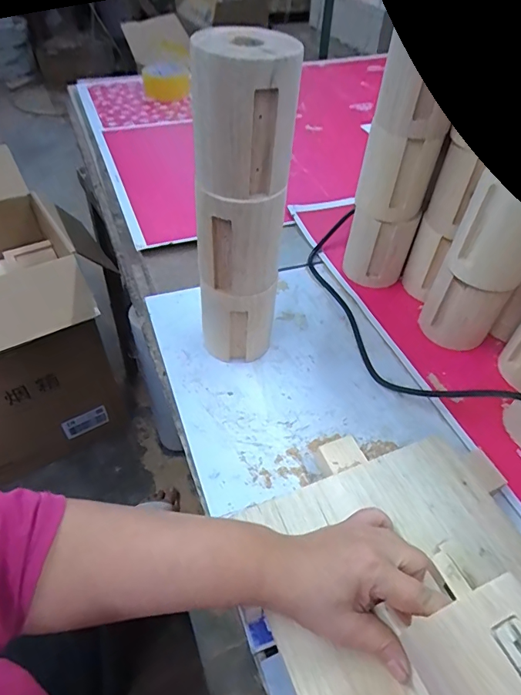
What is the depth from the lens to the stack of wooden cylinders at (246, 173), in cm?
41.4
